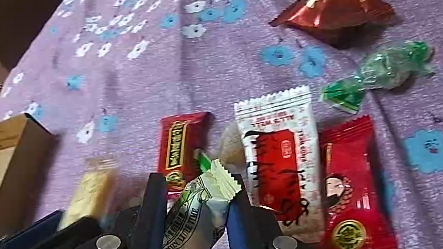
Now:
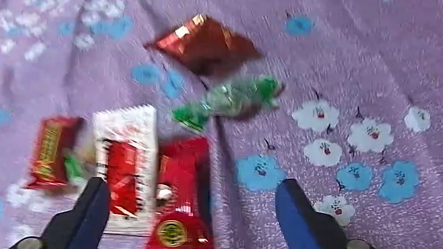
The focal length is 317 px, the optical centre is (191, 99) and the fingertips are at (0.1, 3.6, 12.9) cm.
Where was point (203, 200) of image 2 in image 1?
[379, 191]
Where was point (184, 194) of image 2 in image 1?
[358, 186]
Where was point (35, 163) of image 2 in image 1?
[161, 170]
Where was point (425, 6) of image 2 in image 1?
out of view
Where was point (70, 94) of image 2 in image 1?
[190, 88]
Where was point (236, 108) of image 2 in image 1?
[394, 78]
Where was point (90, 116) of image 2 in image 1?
[223, 108]
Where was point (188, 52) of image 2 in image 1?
[325, 23]
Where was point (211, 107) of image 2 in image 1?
[367, 80]
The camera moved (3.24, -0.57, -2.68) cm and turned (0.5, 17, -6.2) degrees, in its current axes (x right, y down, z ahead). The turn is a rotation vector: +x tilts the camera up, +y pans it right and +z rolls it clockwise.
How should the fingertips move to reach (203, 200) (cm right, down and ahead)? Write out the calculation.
Match in image 1: (379, 191)
Lens distortion: too large to triangulate
Depth by eye: about 16.3 cm
Right of the camera: about 0.6 cm
Down from the camera: about 5.4 cm
Offset = (right, down, depth) - fingertips = (0.6, 5.4, 16.3) - (0.1, 3.6, 12.9) = (0.5, 1.8, 3.4) cm
Between the fingers? no
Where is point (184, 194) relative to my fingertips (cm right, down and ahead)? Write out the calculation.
Match in image 1: (358, 186)
Lens distortion: too large to triangulate
Depth by eye: about 15.4 cm
Right of the camera: about -0.4 cm
Down from the camera: about 4.8 cm
Offset = (right, down, depth) - fingertips = (-0.4, 4.8, 15.4) - (0.1, 3.6, 12.9) = (-0.5, 1.2, 2.5) cm
Between the fingers? no
